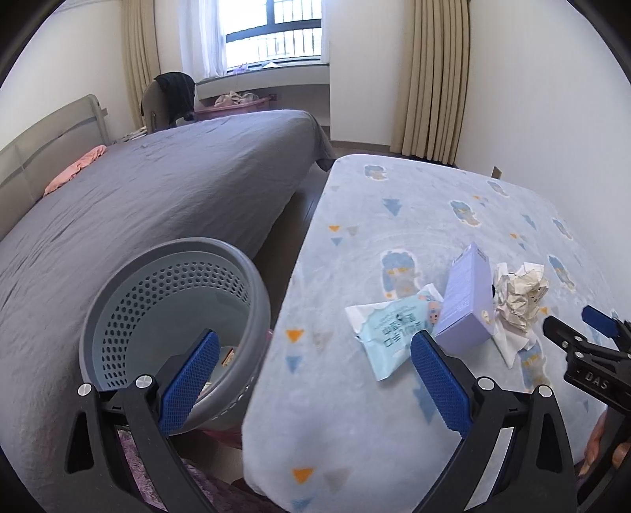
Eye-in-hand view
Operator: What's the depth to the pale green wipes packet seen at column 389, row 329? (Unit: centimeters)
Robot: 19.2 centimeters
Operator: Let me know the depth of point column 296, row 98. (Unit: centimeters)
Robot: 209.1 centimeters
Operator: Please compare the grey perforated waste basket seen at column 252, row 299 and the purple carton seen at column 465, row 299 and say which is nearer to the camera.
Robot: the purple carton
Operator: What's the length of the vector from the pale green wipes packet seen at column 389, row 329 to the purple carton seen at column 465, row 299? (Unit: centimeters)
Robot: 7.0 centimeters
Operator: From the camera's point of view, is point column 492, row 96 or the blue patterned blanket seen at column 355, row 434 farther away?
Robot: point column 492, row 96
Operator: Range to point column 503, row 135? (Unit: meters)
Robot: 0.863 meters
